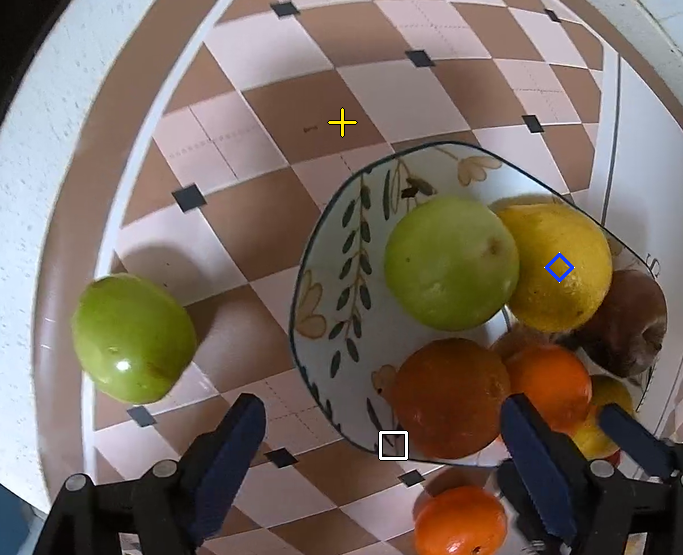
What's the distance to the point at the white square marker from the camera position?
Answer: The picture puts the point at the white square marker at a depth of 6.2 inches.
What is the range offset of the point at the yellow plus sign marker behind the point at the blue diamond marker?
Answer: The depth gap between the point at the blue diamond marker and the farther point at the yellow plus sign marker is 1.7 inches.
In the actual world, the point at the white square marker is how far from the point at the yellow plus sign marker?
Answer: The distance of the point at the white square marker from the point at the yellow plus sign marker is about 6.5 inches.
